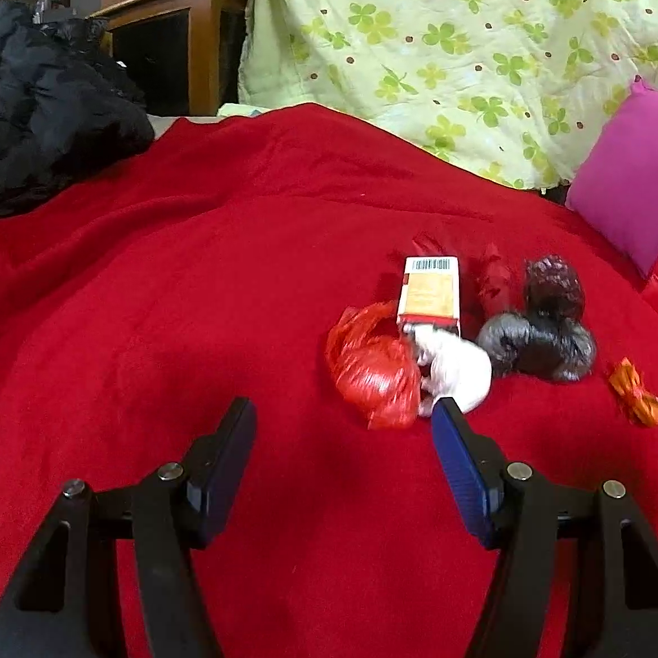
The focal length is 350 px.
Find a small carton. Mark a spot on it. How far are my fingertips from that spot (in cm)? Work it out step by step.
Where the fingertips would meet: pixel (341, 404), depth ~ 13.1 cm
Small carton: pixel (429, 291), depth ~ 26.7 cm
Forward = object depth - fingertip depth = 26.7 - 13.1 = 13.6 cm
Right of the fingertips ~ 6.9 cm
Down from the fingertips ~ -5.3 cm
Distance = sqrt(forward**2 + right**2 + down**2) = sqrt(13.6**2 + 6.9**2 + (-5.3)**2) = 16.1 cm
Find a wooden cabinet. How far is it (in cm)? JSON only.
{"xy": [184, 47], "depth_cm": 61.3}
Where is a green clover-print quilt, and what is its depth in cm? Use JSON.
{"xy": [454, 42], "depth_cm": 66.4}
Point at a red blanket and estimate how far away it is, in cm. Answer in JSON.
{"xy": [145, 294], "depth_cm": 29.7}
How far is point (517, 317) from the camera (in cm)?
23.5
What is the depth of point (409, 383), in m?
0.204
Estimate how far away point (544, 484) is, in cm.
6.6
